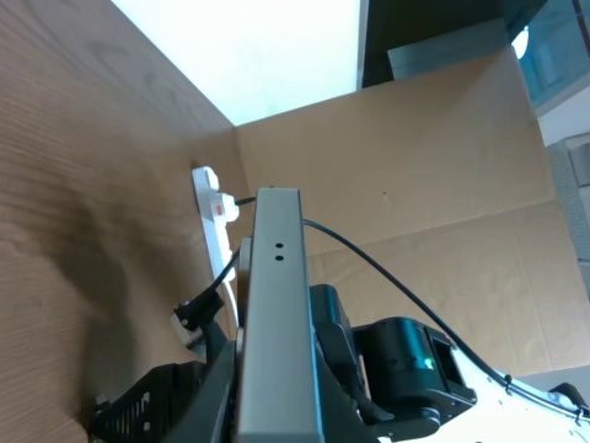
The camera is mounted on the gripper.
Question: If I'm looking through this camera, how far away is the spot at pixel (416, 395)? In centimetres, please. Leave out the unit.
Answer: 27.5

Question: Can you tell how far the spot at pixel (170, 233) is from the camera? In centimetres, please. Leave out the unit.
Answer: 57.1

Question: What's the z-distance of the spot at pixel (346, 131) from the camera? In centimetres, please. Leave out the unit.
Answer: 109.3

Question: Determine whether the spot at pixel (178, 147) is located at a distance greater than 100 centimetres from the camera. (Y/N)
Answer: N

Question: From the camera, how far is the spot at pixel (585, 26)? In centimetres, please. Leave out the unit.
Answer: 259.1

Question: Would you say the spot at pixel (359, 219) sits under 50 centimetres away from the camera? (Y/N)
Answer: N

